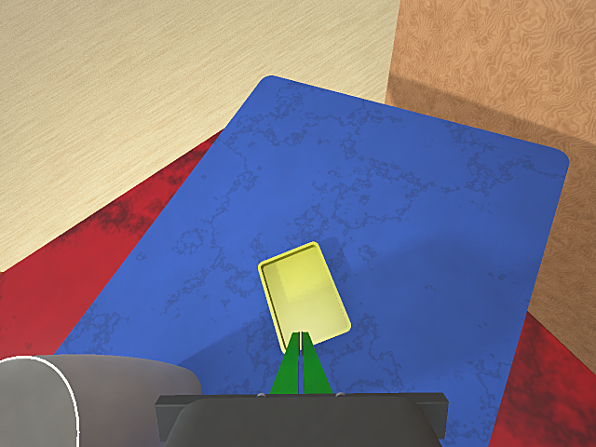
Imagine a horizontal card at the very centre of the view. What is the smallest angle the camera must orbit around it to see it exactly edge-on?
65°
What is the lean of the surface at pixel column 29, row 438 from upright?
6°
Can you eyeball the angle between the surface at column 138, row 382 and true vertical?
6°
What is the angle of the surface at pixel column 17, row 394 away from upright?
4°
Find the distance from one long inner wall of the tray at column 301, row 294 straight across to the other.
0.059 m
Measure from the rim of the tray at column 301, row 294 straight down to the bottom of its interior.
0.008 m
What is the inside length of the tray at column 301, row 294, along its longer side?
0.083 m
